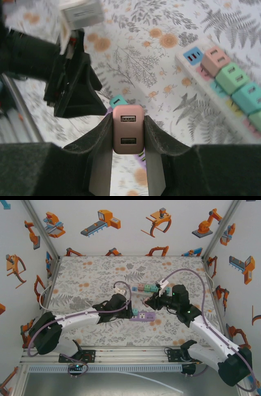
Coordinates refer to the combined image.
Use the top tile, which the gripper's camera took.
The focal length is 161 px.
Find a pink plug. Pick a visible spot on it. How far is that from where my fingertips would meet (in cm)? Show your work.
Where the fingertips would meet: pixel (129, 117), depth ~ 14.9 cm
Pink plug: pixel (127, 141), depth ~ 13.0 cm
Ahead = object depth - fingertip depth = 13.0 - 14.9 = -1.9 cm
Right of the fingertips ~ -0.1 cm
Down from the fingertips ~ 1.6 cm
Straight-line distance = sqrt(ahead**2 + right**2 + down**2) = sqrt((-1.9)**2 + (-0.1)**2 + 1.6**2) = 2.5 cm
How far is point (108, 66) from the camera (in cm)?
40.2
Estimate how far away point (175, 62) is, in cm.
36.8
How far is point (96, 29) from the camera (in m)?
0.45
